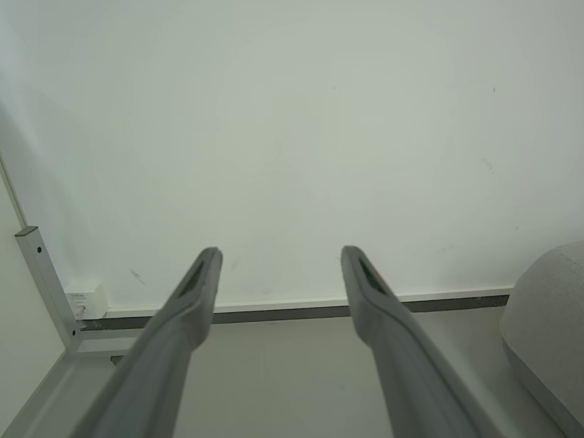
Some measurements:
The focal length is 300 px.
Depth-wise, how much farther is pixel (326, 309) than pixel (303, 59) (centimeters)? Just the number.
23.5
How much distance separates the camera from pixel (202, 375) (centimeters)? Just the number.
68.8
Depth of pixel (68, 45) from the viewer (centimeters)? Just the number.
57.1
